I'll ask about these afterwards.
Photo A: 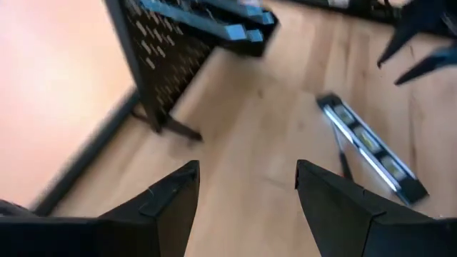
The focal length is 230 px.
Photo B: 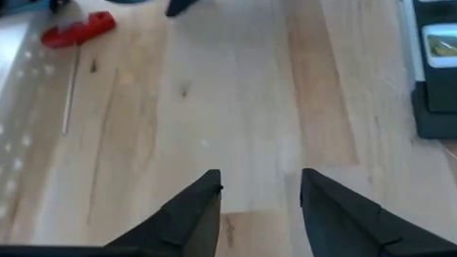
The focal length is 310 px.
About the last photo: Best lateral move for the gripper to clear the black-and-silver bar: left.
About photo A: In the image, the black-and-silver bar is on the right.
